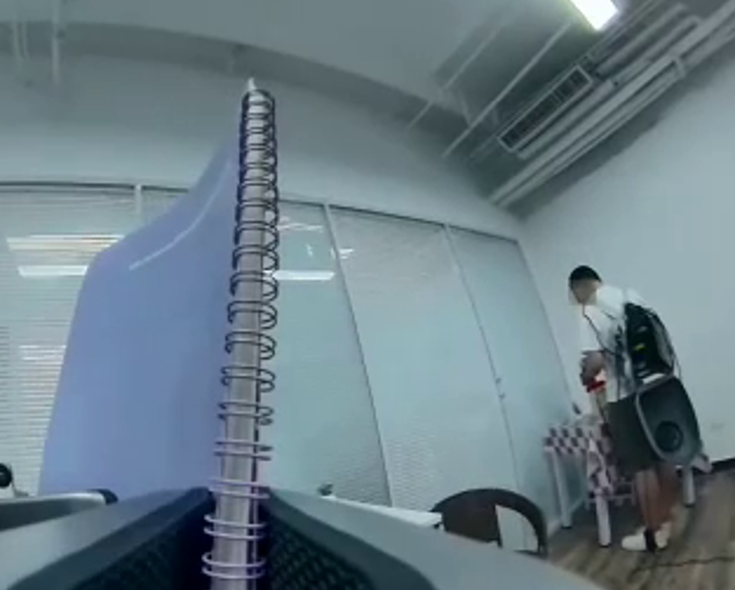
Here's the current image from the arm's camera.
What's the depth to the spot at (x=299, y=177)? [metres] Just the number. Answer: 2.1
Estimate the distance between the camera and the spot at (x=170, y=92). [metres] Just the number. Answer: 1.8
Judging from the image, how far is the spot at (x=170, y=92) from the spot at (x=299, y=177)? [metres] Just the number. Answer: 1.0
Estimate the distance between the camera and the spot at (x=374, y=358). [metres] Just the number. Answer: 1.9
